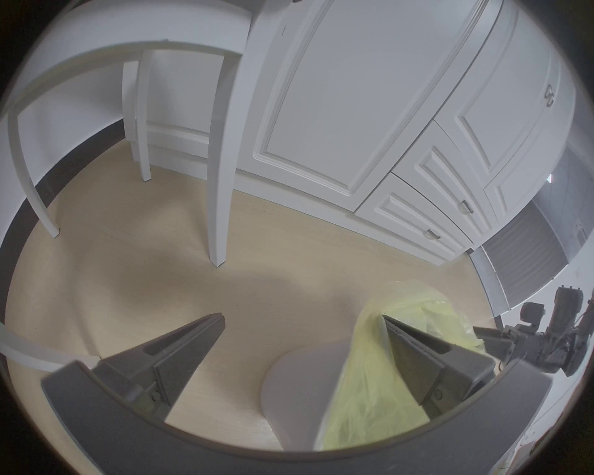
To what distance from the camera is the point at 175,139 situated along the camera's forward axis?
1.083 feet

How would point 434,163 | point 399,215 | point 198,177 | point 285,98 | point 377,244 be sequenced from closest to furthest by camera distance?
1. point 285,98
2. point 434,163
3. point 198,177
4. point 399,215
5. point 377,244

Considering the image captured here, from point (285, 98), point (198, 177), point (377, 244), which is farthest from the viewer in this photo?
point (377, 244)

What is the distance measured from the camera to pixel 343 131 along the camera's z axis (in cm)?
32.6

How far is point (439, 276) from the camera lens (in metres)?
0.737

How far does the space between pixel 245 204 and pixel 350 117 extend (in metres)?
0.364

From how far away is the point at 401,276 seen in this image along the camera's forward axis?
0.574 meters

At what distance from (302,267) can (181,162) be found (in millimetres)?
477

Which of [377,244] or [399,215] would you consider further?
[377,244]

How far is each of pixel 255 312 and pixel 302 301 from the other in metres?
0.112

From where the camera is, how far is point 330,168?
1.329 ft

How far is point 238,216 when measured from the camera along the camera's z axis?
16.91 inches

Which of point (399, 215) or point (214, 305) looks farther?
point (399, 215)

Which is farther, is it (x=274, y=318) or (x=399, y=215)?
(x=399, y=215)

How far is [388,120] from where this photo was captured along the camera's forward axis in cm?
28.7

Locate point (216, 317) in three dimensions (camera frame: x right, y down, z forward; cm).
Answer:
(-4.8, 4.8, 8.4)

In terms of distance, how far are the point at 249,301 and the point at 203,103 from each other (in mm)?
461

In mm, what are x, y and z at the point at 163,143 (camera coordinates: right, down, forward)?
(-384, -272, 334)

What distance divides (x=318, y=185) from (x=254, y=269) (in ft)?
0.944

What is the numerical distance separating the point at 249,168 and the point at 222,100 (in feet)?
1.069

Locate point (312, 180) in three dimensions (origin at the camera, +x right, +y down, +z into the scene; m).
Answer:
(0.044, -0.162, 0.437)

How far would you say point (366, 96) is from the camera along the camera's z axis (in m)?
0.255

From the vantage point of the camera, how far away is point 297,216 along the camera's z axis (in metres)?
0.530
